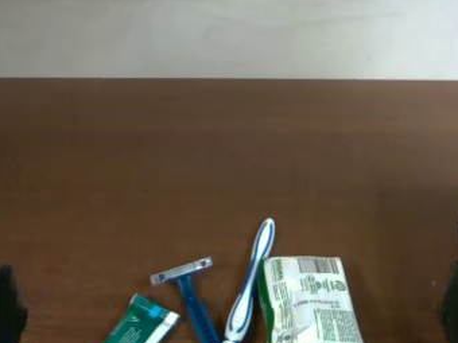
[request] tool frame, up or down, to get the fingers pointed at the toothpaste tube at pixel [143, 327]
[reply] Down.
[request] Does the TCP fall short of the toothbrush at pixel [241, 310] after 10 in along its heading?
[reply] No.
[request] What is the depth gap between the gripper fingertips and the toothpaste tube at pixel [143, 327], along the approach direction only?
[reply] 0.118 m.
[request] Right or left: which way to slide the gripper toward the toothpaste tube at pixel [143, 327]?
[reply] Left.
